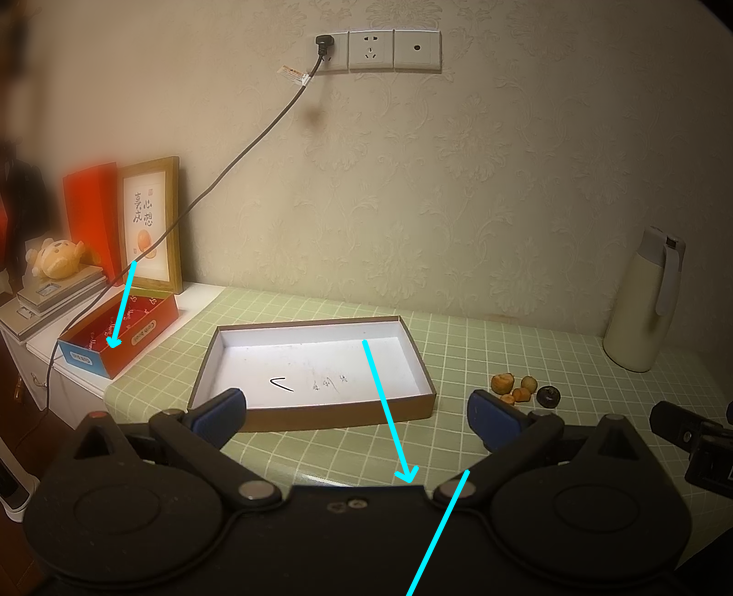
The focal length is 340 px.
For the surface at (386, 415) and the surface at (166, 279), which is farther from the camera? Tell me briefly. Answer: Probably the surface at (166, 279).
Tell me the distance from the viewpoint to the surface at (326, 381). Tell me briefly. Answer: Maybe 0.519m.
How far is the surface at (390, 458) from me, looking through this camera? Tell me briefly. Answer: Around 0.394m.
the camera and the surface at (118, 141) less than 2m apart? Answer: yep
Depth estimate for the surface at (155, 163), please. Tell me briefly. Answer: It's roughly 0.688m from the lens.
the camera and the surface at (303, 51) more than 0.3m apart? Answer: yep
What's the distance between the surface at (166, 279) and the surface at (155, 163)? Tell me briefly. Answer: Best guess: 0.304m.
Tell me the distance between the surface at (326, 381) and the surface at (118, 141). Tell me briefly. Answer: Just about 0.919m.
